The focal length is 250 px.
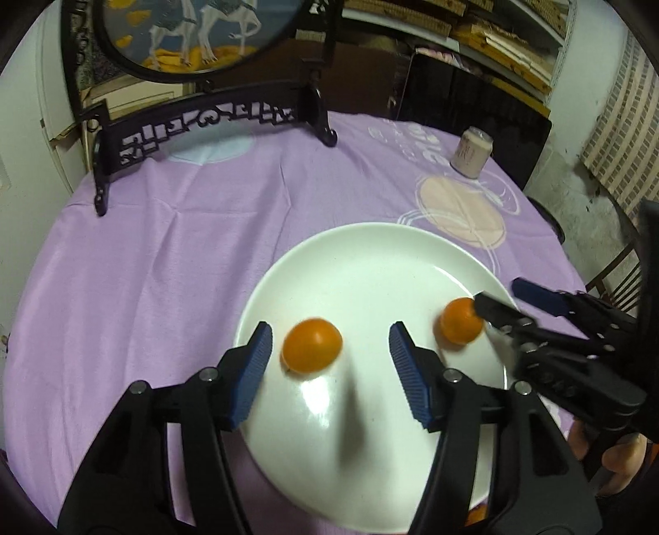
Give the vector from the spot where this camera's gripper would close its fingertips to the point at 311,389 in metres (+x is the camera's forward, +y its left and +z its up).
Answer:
(0.032, 0.012, -0.055)

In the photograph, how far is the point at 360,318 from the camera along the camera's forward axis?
0.669ft

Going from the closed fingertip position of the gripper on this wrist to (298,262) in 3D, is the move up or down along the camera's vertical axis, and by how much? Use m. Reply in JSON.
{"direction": "up", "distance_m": 0.034}

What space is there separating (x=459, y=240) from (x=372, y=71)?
0.937m

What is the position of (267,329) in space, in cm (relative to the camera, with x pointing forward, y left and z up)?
(11.5, 2.9, -3.3)

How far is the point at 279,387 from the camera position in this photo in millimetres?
156

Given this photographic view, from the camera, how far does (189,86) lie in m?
0.714

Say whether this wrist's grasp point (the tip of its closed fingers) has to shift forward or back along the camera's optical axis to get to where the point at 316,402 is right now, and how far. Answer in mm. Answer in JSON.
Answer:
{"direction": "forward", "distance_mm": 27}

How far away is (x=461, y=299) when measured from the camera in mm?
190

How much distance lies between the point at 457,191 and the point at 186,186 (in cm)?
40.7

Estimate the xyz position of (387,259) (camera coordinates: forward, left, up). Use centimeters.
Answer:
(23.5, -5.5, 0.1)

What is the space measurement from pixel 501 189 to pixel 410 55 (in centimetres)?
86.5

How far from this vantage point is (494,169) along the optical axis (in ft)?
1.555

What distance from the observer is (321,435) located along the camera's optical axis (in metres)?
0.143

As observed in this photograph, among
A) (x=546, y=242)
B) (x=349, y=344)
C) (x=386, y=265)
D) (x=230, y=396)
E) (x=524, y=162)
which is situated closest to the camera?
(x=230, y=396)

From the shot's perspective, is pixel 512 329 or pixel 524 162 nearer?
pixel 512 329

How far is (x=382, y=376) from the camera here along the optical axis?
176 mm

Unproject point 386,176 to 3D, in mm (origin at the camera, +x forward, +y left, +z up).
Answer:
(358, -85, 127)

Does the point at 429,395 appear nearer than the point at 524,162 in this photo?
Yes

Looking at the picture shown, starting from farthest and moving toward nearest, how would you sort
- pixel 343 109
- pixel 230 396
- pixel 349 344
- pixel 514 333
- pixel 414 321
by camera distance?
pixel 343 109, pixel 414 321, pixel 349 344, pixel 514 333, pixel 230 396

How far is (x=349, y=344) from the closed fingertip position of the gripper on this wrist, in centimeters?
6.7

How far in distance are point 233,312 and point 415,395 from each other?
0.155m

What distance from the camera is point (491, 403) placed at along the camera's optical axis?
62 mm

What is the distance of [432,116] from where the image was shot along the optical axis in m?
0.932

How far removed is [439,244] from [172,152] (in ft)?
1.318

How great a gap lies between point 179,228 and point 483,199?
0.456 metres

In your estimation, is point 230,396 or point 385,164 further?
point 385,164
